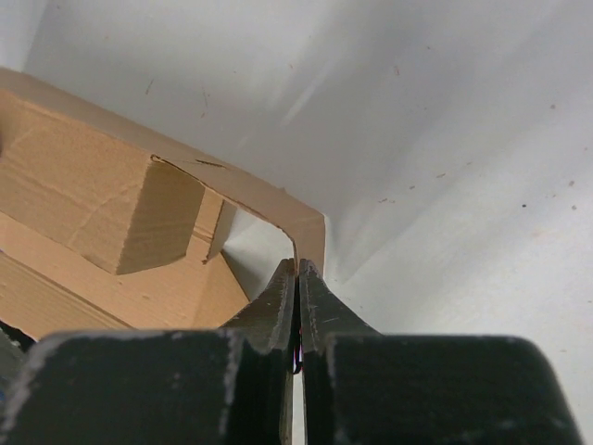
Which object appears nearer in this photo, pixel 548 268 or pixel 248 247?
pixel 548 268

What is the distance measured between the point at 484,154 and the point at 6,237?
31.6cm

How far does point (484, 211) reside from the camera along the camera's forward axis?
183mm

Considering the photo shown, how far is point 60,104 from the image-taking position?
0.176 m

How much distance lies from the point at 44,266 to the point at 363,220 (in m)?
0.227

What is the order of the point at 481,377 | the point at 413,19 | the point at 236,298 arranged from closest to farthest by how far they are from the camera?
the point at 481,377, the point at 413,19, the point at 236,298

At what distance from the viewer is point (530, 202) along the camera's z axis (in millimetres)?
176

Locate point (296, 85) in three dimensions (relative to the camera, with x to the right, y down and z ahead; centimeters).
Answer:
(-0.3, -7.6, 19.7)

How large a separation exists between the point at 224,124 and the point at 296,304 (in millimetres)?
147

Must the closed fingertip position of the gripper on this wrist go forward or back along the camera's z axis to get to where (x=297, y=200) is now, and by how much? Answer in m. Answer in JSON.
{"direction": "forward", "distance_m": 0.060}

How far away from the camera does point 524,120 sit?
169 millimetres

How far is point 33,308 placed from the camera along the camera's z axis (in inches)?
10.30

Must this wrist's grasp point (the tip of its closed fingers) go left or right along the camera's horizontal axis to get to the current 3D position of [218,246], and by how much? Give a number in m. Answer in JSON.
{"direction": "left", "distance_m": 0.050}

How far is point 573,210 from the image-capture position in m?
0.171

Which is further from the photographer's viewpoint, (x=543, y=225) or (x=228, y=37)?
(x=228, y=37)

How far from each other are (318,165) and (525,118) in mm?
103

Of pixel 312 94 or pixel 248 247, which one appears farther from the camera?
pixel 248 247

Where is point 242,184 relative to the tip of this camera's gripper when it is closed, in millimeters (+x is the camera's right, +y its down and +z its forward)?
(-28, -37, 33)

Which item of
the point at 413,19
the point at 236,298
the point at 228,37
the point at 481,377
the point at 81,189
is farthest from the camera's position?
the point at 236,298

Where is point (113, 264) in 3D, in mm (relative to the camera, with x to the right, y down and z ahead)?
(-74, 16, 143)

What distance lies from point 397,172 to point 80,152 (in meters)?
0.146

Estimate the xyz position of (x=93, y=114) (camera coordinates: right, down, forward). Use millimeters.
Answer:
(-115, -61, 198)

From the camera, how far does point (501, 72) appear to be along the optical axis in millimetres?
168

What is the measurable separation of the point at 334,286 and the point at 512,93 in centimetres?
13.5

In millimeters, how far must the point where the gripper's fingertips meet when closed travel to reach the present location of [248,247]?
81

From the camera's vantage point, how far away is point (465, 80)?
17.3cm

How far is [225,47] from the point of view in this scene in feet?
0.667
